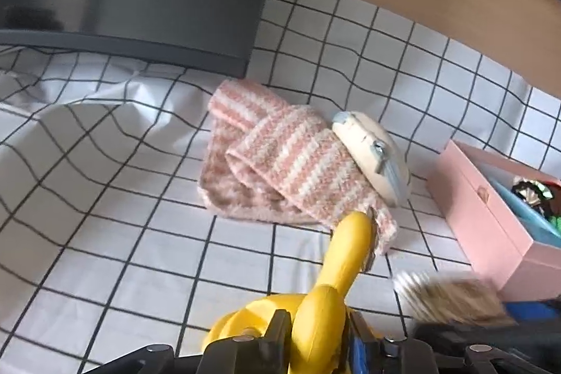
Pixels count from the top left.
> If a cover slid in from the right edge of the image, would the beige zip pouch be hidden before or after the black grid?
before
> To avoid crossing, the arm entering from the image's right edge should take which object, the black grid or the beige zip pouch?
the beige zip pouch
> Which way, left or right, should the robot turn its wrist to bring the open pink box at 537,218 to the middle of the picture?
right
> If an object at the centre and the open pink box at 537,218 were listed from right to left, would the open pink box at 537,218 be listed before or after the centre object?
before
